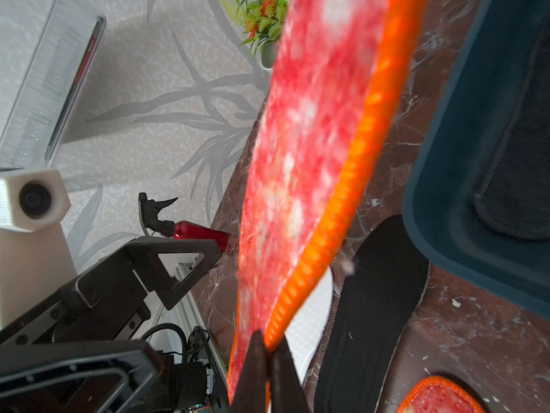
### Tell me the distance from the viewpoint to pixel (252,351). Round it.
~8 cm

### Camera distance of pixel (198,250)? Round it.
~19 cm

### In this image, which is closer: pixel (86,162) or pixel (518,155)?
Pixel (518,155)

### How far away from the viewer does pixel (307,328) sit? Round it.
~30 cm

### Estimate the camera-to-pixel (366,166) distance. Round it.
~5 cm

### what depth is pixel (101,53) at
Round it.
~44 cm

